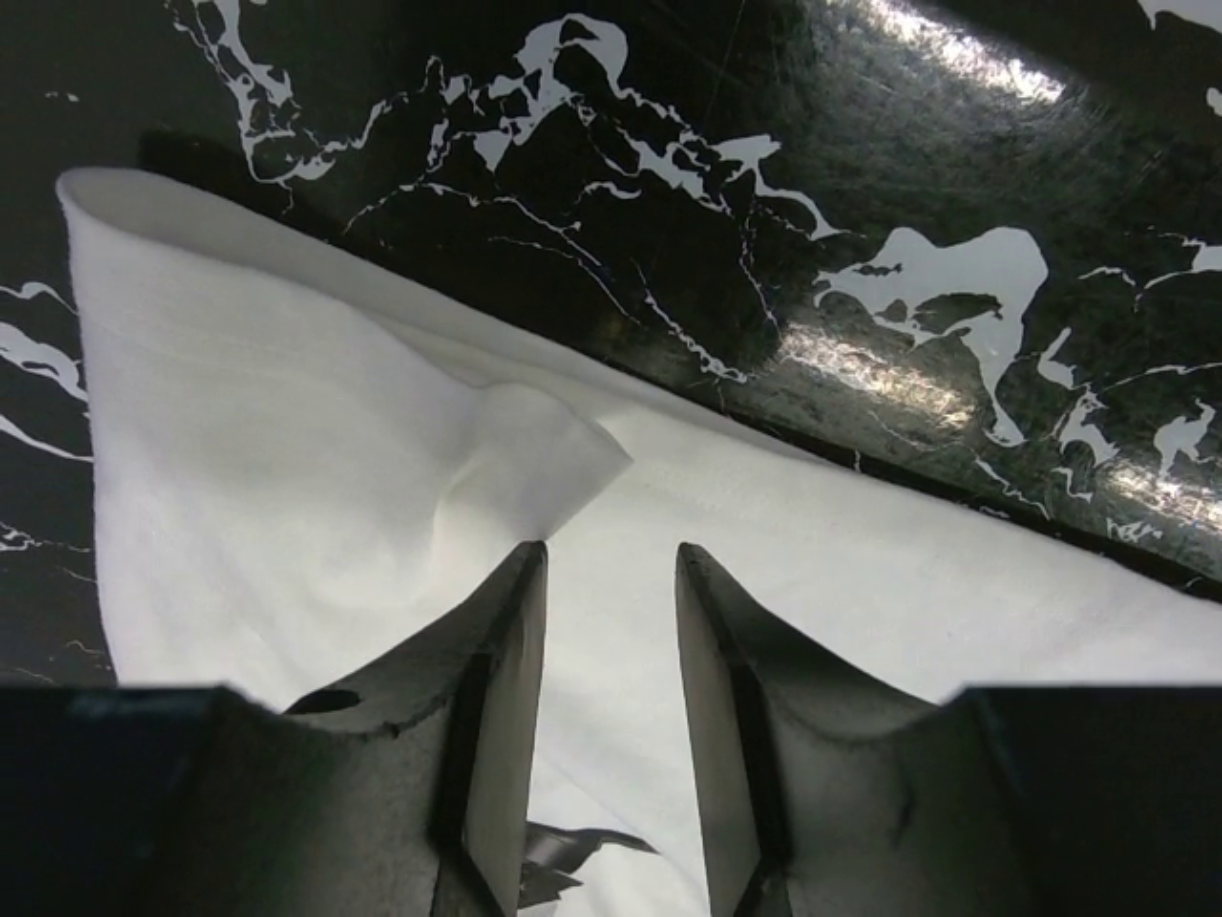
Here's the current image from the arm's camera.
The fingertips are 2.8 centimeters off the table.
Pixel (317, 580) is 2.0 centimeters above the table.
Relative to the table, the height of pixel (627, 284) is 0.0 centimeters.
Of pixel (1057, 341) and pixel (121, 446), pixel (121, 446) is higher.
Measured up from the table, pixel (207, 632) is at 1.9 centimeters.
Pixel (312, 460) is 1.6 centimeters above the table.
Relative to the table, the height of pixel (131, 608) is 1.7 centimeters.
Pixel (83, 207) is 1.7 centimeters above the table.
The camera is 13.1 centimeters above the table.
